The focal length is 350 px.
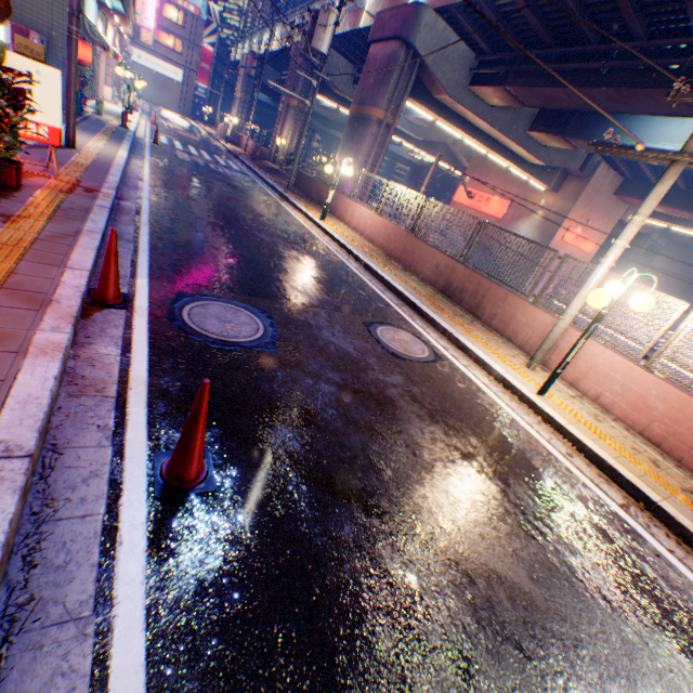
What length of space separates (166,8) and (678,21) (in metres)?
58.8

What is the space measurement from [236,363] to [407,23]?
1905 centimetres

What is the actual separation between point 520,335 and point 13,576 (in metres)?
8.72

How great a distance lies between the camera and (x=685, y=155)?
5.33 metres

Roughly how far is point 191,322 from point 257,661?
350cm

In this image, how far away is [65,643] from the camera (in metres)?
1.58

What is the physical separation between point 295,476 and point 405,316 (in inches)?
219

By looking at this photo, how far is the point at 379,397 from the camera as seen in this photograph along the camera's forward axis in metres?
4.45

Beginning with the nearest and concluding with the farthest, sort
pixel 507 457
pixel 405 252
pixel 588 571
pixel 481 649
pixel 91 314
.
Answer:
pixel 481 649
pixel 588 571
pixel 91 314
pixel 507 457
pixel 405 252

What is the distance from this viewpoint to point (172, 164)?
13.5m

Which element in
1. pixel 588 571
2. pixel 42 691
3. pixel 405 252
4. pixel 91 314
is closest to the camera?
pixel 42 691

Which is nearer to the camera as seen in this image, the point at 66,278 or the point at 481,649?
the point at 481,649

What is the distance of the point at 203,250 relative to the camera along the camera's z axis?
661cm

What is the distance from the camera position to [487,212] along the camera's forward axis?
103 ft

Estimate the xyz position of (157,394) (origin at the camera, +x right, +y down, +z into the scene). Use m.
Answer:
(-1.68, 0.43, 3.09)

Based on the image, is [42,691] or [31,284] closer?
[42,691]

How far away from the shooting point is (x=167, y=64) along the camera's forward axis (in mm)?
47281

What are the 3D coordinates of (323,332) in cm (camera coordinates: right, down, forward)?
(-37, -21, 548)

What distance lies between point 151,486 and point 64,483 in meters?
0.48

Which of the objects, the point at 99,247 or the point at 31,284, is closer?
the point at 31,284

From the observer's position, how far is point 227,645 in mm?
1798

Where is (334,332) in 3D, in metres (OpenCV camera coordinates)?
(-0.20, -0.22, 5.63)

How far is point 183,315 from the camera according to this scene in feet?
14.3
